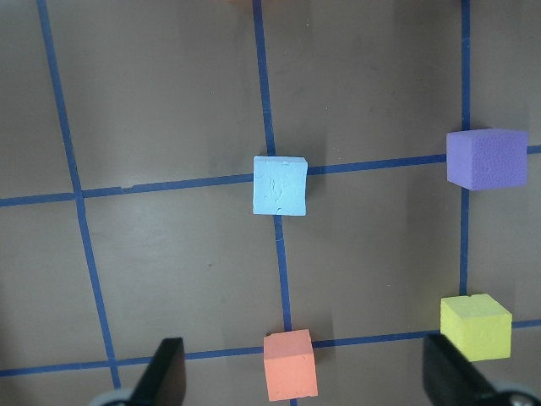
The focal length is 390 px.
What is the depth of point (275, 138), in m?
0.476
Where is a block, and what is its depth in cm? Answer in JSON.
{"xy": [288, 353], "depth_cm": 48.1}
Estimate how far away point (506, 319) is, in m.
0.467
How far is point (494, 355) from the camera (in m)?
0.476
